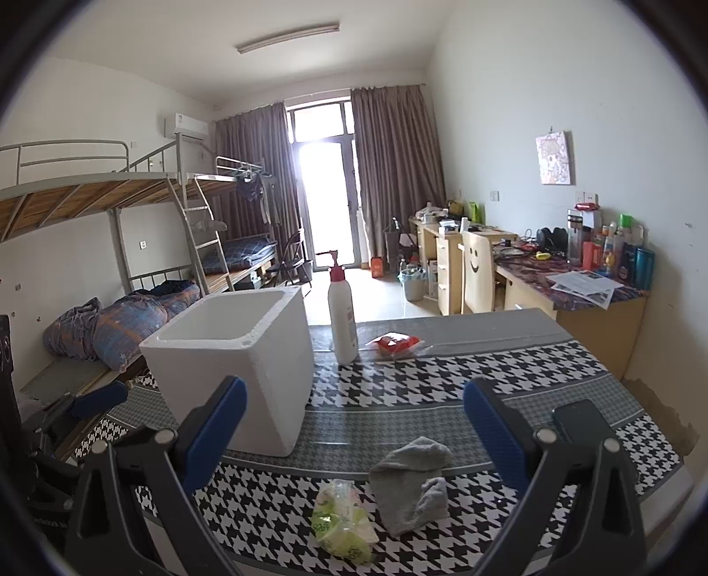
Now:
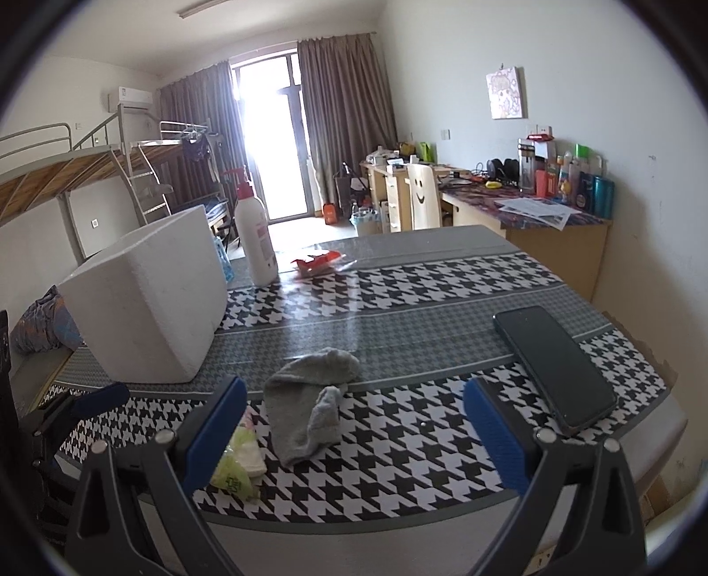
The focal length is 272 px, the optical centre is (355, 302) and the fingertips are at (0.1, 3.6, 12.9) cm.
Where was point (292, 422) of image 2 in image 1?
[398, 501]
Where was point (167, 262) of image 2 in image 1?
[278, 351]
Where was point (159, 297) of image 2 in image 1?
[273, 387]
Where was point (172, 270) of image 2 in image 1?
[281, 358]
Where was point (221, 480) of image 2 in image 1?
[342, 551]
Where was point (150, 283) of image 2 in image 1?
[266, 375]
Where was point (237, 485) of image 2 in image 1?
[357, 554]
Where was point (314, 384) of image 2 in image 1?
[415, 470]
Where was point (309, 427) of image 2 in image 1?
[421, 508]
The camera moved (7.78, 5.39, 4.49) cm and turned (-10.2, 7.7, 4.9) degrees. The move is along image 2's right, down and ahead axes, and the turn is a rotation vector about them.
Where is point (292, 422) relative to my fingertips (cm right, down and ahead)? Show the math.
Same point in image 1: (398, 501)
Lens distortion: too large to triangulate
Depth ≈ 20.4 cm
Right of the camera ≈ -5.1 cm
Down from the camera ≈ 9.9 cm
From the fingertips = (right, down, depth) − fingertips = (-5.1, 9.9, 20.4) − (0.1, 3.6, 12.9) = (-5.2, 6.3, 7.5) cm
Between the fingers? no
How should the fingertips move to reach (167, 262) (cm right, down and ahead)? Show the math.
Same point in image 1: (278, 351)
Lens distortion: too large to triangulate
Depth ≈ 23.2 cm
Right of the camera ≈ -19.6 cm
Down from the camera ≈ -4.1 cm
From the fingertips = (right, down, depth) − fingertips = (-19.6, -4.1, 23.2) − (0.1, 3.6, 12.9) = (-19.7, -7.7, 10.3) cm
Between the fingers? no
